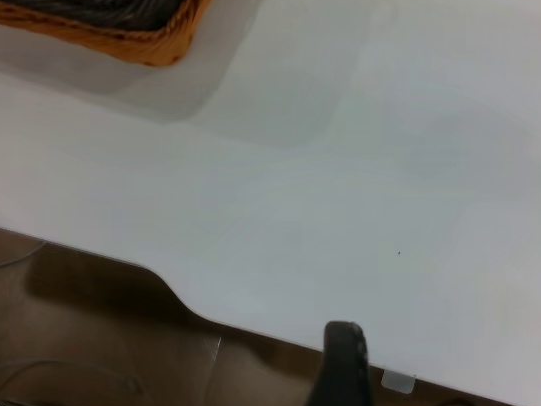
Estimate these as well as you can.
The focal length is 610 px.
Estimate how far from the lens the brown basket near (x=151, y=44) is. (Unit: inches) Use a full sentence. Along the camera's viewing axis, the brown basket near (x=151, y=44) is 16.3 inches out.
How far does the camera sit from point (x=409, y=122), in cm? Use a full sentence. The estimated depth of point (x=409, y=122) from the camera is 46.0 centimetres.
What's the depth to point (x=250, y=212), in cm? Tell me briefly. The depth of point (x=250, y=212) is 45.0 centimetres.
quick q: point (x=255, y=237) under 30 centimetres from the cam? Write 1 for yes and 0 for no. 0
